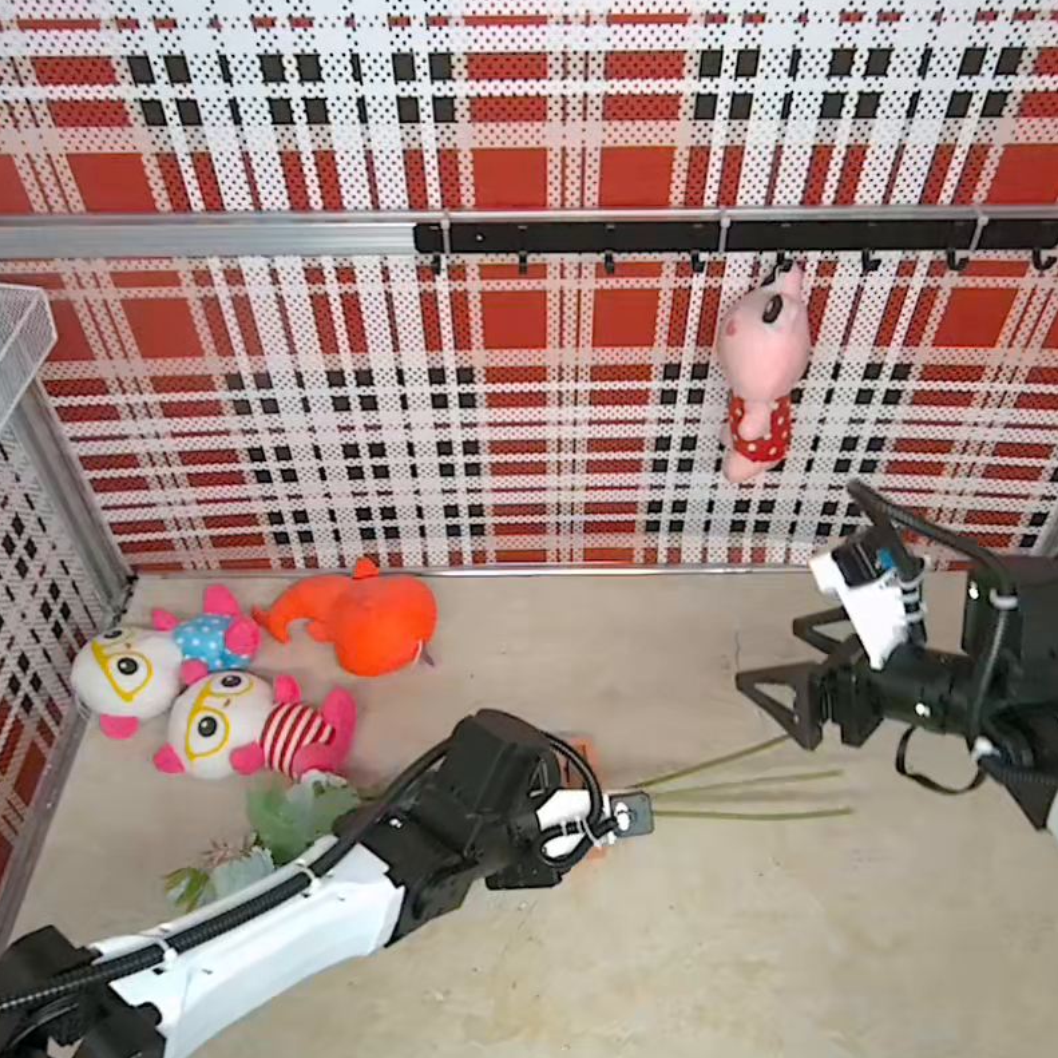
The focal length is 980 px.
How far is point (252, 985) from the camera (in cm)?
50.5
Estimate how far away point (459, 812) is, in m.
0.656
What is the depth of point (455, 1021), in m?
0.883
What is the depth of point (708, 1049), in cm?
87.6
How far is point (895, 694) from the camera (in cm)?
69.3
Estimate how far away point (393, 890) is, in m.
0.586
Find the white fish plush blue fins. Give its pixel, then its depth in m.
(122, 672), 1.046 m
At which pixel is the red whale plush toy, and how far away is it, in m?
(375, 621), 1.098 m
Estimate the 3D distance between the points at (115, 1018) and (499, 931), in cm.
51.5
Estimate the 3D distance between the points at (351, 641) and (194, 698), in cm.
18.3
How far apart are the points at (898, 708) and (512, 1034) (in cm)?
44.7
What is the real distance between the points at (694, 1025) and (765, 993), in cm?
7.7
